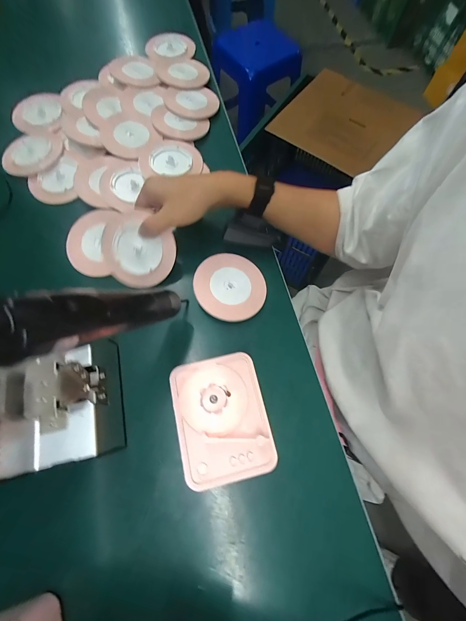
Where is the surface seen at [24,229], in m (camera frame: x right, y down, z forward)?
(-0.315, -0.122, 0.414)

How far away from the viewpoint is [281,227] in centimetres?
39.0

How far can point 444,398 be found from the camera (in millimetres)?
215

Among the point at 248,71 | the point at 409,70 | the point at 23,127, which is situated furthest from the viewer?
the point at 409,70

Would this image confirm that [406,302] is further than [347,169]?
No

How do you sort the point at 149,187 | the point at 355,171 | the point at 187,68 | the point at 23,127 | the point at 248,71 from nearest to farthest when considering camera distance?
the point at 149,187, the point at 23,127, the point at 187,68, the point at 355,171, the point at 248,71

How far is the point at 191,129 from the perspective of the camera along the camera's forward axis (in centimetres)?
48.5

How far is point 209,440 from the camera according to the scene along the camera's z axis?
0.282 m

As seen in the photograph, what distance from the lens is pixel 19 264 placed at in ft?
1.307

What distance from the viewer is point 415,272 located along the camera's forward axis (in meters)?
0.228

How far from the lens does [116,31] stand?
38.72 inches

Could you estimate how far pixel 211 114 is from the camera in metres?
0.501

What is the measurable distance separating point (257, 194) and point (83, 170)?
302 millimetres

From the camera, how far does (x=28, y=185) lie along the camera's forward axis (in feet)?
1.436

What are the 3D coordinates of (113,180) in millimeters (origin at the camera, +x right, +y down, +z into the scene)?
(-190, -205, 434)

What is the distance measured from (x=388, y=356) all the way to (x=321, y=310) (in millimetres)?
229

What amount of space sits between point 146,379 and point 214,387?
1.658 ft

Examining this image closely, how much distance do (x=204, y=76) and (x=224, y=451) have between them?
2.118 feet

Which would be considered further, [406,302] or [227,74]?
[227,74]

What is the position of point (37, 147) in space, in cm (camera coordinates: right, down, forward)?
(-32.3, -26.9, 45.4)

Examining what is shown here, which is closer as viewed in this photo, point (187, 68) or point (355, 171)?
point (187, 68)

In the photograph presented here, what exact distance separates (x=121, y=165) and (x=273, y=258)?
0.290m

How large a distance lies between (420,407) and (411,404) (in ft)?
0.041
